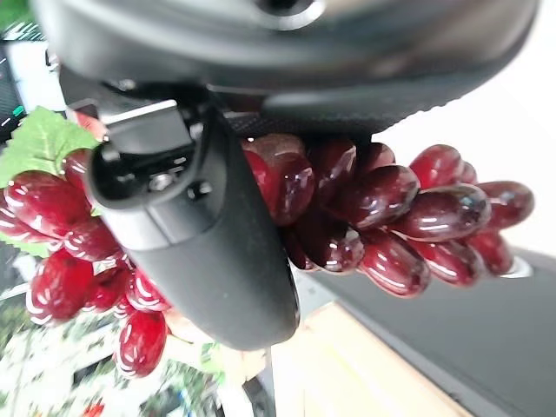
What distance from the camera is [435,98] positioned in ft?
0.181

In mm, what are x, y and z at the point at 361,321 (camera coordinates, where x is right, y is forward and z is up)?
(142, 440, -177)

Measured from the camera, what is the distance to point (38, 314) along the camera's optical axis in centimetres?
10.0

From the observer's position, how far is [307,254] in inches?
3.67

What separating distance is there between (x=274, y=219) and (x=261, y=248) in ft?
0.078

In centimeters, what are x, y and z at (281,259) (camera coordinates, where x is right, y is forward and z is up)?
(0.1, 7.7, -1.3)

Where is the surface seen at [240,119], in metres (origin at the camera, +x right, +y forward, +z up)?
(-0.009, 0.066, 0.025)

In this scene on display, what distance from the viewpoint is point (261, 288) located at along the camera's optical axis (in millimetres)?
70

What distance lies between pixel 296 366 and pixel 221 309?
396 millimetres

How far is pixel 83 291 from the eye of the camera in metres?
0.108

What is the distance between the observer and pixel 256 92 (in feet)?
0.168

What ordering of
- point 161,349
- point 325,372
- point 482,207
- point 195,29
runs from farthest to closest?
point 325,372, point 161,349, point 482,207, point 195,29

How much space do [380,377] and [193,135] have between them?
422 mm

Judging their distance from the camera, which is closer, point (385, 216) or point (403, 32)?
point (403, 32)

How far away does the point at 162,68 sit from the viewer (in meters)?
0.044

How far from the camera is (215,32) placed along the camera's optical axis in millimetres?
38

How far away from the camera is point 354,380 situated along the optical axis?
14.47 inches

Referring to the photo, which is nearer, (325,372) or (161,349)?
(161,349)

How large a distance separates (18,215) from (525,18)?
0.499ft

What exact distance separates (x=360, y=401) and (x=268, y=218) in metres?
0.384

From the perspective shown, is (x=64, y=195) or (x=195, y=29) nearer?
(x=195, y=29)

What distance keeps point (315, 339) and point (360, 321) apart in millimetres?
81

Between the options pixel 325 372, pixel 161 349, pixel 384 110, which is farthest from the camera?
pixel 325 372
